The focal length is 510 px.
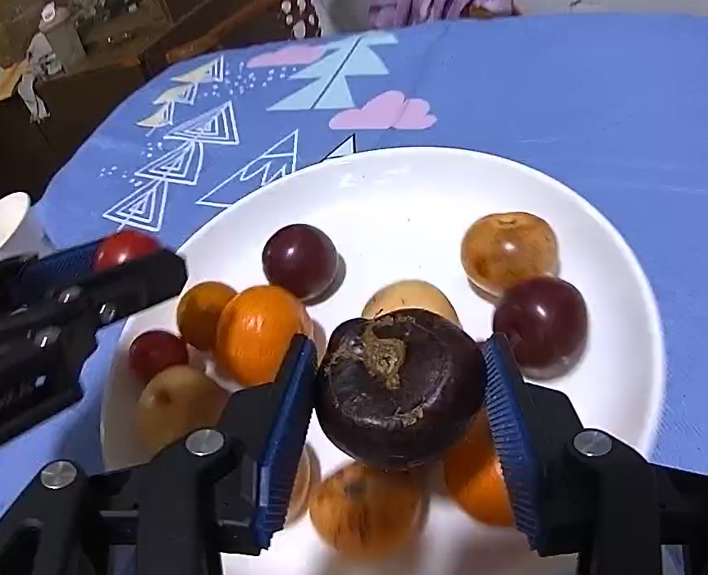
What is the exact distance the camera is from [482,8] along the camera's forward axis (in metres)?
0.663

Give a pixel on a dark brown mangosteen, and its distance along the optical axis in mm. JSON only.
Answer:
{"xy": [398, 386], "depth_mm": 109}

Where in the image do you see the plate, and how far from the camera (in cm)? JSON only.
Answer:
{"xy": [611, 235], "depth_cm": 20.5}

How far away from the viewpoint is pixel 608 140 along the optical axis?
29.0cm

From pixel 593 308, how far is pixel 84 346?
0.642 feet

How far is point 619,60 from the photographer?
1.098ft

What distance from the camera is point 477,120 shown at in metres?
0.340

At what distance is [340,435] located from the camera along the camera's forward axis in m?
0.112

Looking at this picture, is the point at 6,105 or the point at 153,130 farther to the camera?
the point at 6,105

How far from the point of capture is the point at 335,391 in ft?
0.368

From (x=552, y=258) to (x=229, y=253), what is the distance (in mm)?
180

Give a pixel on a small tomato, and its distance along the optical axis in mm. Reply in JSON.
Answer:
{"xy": [157, 353], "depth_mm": 234}

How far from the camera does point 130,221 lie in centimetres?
39.0

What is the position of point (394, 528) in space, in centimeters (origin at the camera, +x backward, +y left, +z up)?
(-16.0, -1.2, -8.3)

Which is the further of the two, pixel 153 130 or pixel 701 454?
pixel 153 130

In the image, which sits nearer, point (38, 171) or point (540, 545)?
point (540, 545)

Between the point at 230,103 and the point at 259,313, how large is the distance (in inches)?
12.89

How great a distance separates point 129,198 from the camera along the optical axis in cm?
41.5

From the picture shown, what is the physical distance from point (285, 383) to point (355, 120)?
1.053 feet

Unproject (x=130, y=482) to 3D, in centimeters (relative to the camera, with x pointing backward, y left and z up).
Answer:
(-7.4, 3.7, -3.3)
